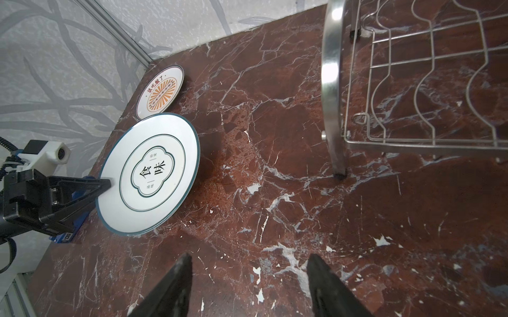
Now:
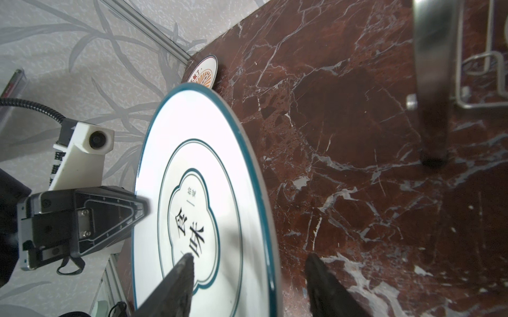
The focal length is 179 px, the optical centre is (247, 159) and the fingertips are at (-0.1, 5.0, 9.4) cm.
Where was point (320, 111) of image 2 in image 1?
[271, 133]
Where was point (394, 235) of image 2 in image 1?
[315, 226]
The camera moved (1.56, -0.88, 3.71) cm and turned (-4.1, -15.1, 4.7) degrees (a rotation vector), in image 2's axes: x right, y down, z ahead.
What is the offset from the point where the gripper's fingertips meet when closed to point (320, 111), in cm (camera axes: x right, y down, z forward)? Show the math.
In image 1: (271, 133)
Lens distortion: small
Without the rotation = (271, 133) rotated by (4.1, 15.1, -4.7) degrees = (320, 113)
Disparity in y = 113 - 111 = 2 px, too small to triangulate
Estimated depth ≈ 23.1 cm
Right of the camera ≈ 9.4 cm
Down from the camera ≈ -5.9 cm
Offset = (right, down, depth) - fingertips = (9.4, -5.9, 23.1) - (-0.1, 5.0, 9.4) = (9.5, -10.9, 13.7) cm
Between the fingers? no
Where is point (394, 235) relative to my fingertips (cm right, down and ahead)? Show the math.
In image 1: (315, 226)
Lens distortion: small
Without the rotation = (315, 226) rotated by (4.1, 15.1, -4.7) degrees = (380, 212)
Disparity in y = 212 - 235 = -23 px
Pixels from centre = 212 - 159 = 53 px
Depth = (focal length * move down - pixels from centre * move ahead) / disparity = (179 * (-0.88) - 53 * 3.71) / (-23) = (-157.52 - 196.63) / (-23) = -354.15 / (-23) = 15.4 cm
Right of the camera ≈ 12.7 cm
Down from the camera ≈ 6.1 cm
Offset = (right, down, depth) - fingertips = (12.7, 6.1, 15.4) - (-0.1, 5.0, 9.4) = (12.8, 1.1, 6.0) cm
Between the fingers? no
